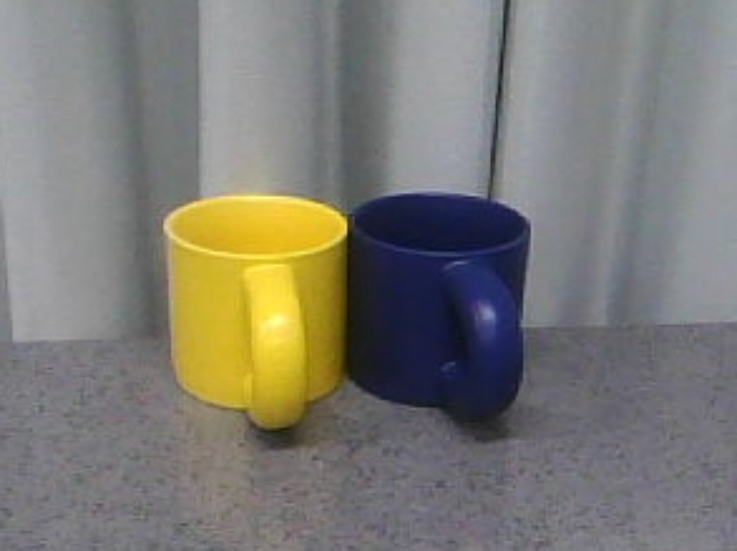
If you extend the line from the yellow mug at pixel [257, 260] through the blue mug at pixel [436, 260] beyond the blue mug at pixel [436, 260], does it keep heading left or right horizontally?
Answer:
right
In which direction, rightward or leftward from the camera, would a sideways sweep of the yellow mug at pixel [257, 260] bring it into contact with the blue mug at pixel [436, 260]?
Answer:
rightward
